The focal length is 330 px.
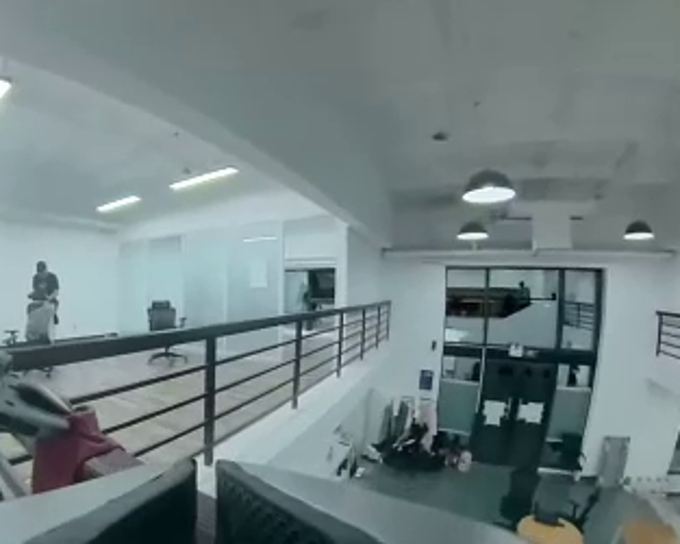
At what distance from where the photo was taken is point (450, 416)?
783.3 centimetres

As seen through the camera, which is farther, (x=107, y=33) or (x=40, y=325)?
(x=40, y=325)

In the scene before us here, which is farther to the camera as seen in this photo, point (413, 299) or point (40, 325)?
point (413, 299)

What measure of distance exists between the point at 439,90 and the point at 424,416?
636.3cm

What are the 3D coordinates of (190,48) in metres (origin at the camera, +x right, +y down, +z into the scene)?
(-0.709, -1.253, 1.505)

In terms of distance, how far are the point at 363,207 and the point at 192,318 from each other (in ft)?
12.004

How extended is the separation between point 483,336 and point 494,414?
5.960ft

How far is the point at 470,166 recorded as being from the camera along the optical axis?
607.9 cm

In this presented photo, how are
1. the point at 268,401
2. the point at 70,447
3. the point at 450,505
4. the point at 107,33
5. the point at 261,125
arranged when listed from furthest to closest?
the point at 450,505, the point at 268,401, the point at 261,125, the point at 107,33, the point at 70,447

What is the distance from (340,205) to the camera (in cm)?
390.1

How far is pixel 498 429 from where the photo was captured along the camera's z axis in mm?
7501

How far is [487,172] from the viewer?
343.2 cm

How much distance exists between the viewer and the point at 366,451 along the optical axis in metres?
7.601

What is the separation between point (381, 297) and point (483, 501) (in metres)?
4.778

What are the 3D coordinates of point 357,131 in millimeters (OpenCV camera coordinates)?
(327, -2016, 4831)

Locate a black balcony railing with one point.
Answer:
(231, 342)

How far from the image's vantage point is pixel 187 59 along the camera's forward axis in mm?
1487

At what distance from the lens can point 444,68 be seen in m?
3.581
